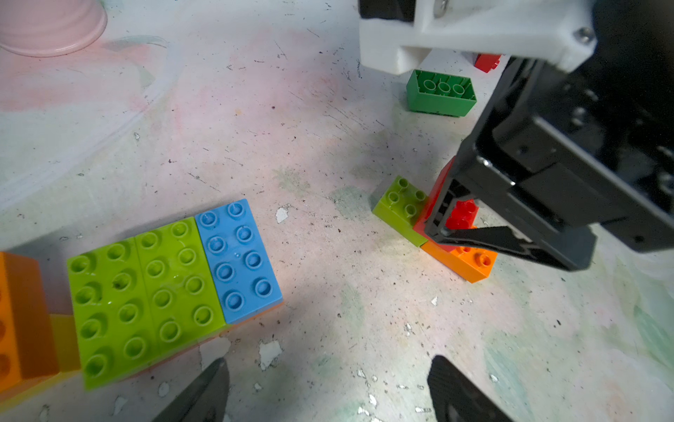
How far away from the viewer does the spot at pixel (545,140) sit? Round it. 3 inches
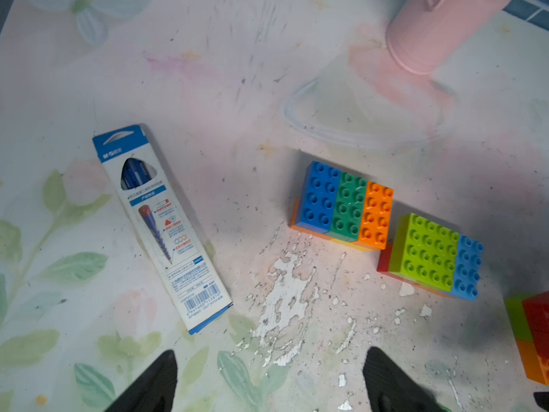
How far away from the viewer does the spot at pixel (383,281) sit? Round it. 11 inches
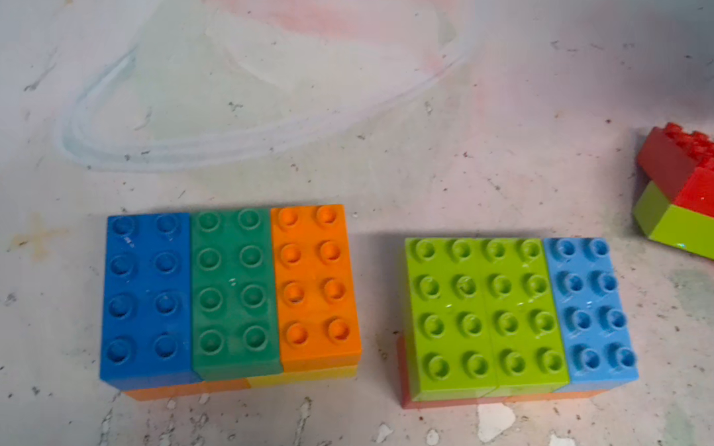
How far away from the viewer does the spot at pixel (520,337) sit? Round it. 7 inches
